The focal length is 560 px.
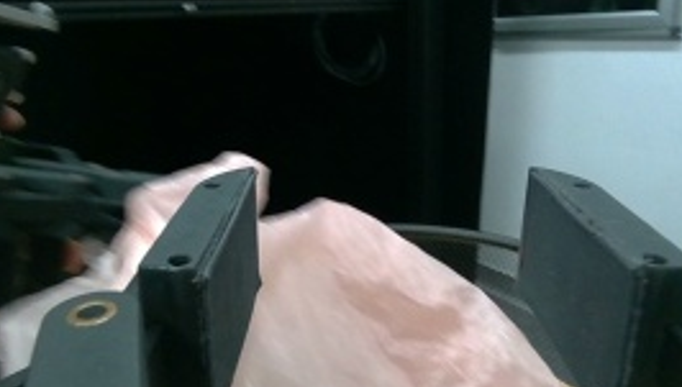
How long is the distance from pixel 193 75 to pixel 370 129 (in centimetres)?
59.9

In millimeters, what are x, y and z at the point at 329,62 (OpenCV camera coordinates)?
(-33, -393, 1660)

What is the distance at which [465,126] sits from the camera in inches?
67.71

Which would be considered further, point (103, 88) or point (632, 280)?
point (103, 88)

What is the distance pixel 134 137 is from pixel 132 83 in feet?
0.445

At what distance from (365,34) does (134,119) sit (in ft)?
2.402

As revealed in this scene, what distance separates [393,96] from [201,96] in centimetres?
61.4

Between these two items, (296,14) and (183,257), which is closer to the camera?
(183,257)

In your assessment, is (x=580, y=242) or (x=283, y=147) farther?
(x=283, y=147)

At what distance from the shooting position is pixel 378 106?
177.3cm

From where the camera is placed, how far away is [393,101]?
5.793ft

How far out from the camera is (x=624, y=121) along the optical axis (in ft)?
5.015

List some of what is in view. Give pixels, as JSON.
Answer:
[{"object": "bag", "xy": [367, 354]}]

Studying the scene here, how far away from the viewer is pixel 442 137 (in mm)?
1747

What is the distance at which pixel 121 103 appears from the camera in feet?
4.429

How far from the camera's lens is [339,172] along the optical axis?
178.4 cm

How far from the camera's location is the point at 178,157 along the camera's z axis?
147.8cm

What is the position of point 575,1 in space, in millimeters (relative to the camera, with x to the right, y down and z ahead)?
(669, -548, 1557)
